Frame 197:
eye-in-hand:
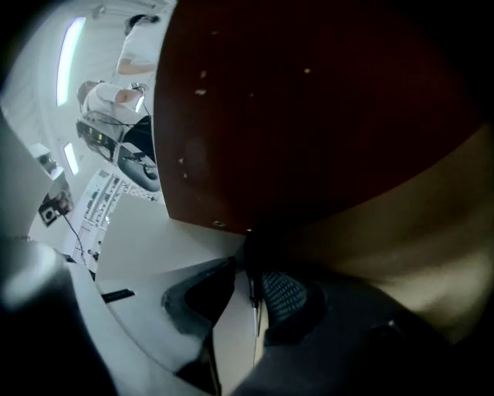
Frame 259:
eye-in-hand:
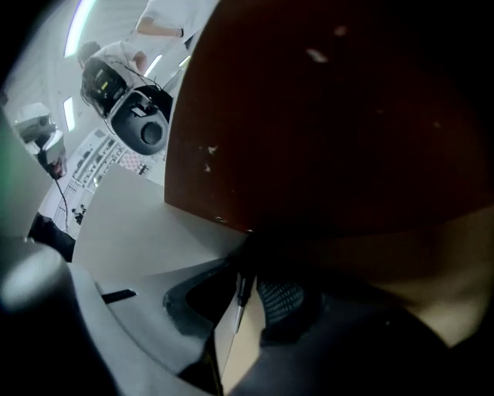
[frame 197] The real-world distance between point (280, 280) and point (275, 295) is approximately 2 centimeters.
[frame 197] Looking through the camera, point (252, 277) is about 10 centimeters away.
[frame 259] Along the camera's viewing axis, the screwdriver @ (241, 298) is 10 centimeters out.
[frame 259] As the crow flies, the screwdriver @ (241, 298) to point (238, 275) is 3 centimeters.
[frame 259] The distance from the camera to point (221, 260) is 10 centimeters.
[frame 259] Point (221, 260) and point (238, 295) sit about 5 centimeters from each other.
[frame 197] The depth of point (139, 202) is 9 centimeters.
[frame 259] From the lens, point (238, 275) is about 10 centimeters away.
